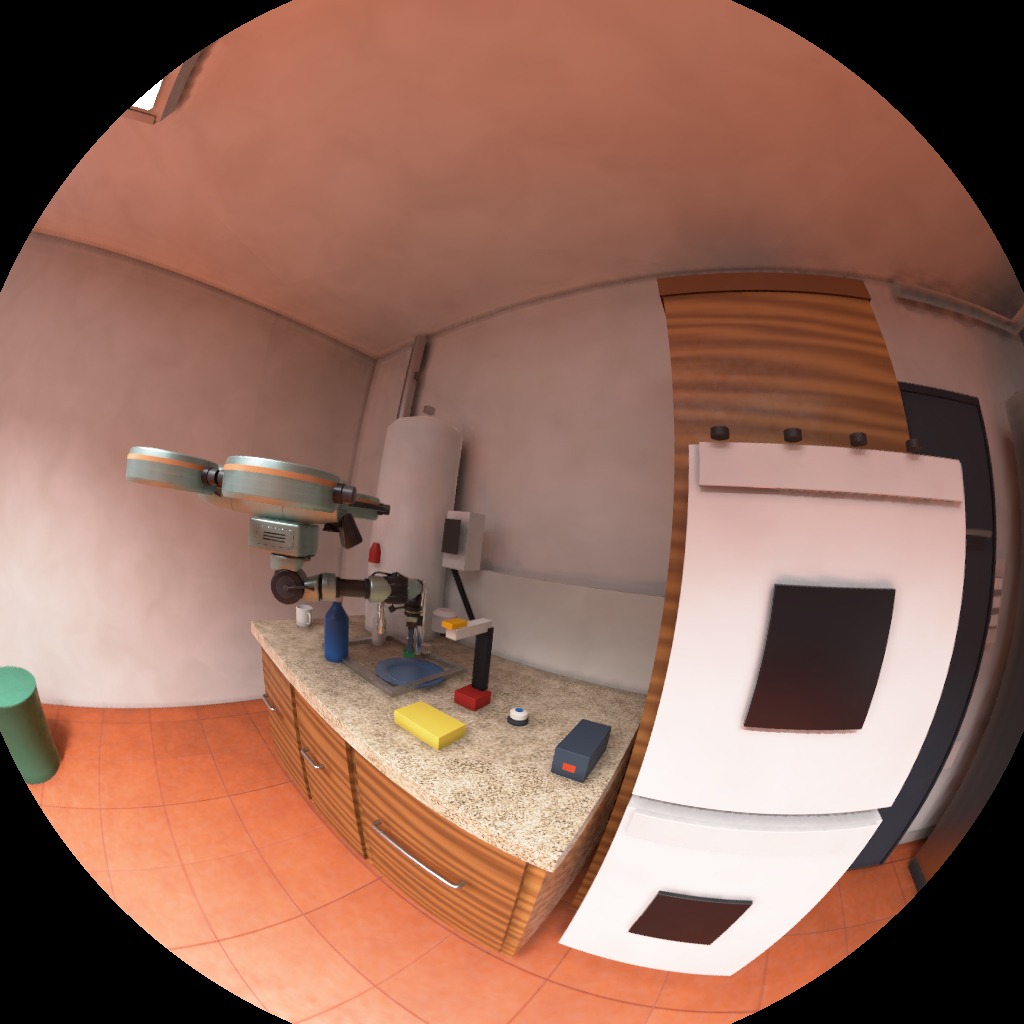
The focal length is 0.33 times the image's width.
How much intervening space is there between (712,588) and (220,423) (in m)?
2.699

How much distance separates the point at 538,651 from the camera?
4.637 ft

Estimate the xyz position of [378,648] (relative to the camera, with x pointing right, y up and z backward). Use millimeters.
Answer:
(-615, -629, -1377)

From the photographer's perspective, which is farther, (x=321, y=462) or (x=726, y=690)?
(x=321, y=462)

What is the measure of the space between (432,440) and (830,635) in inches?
66.36

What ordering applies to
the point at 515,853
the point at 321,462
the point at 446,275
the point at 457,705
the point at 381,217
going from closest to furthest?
1. the point at 515,853
2. the point at 457,705
3. the point at 381,217
4. the point at 446,275
5. the point at 321,462

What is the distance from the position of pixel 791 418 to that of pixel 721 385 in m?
0.210

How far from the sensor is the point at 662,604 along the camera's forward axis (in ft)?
3.817

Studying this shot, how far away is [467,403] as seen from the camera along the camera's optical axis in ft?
6.543

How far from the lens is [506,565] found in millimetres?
1696

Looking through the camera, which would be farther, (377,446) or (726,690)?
(377,446)

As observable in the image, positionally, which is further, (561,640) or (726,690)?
(561,640)

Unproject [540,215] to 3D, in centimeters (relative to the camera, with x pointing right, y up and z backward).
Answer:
(13.4, 138.9, -113.7)

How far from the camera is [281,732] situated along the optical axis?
1.106 m

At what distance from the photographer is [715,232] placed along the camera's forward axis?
0.977 metres

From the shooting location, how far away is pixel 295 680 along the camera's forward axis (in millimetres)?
911

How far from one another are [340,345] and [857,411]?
10.579ft

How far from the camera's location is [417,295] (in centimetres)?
181.8

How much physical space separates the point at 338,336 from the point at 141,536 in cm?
215.0

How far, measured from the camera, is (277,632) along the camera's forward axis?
1239mm

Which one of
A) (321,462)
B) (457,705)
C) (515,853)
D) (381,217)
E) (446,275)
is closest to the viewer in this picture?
(515,853)

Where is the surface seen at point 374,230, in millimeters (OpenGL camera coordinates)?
(-720, 1474, -1215)

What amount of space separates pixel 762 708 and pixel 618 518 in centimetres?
107.3
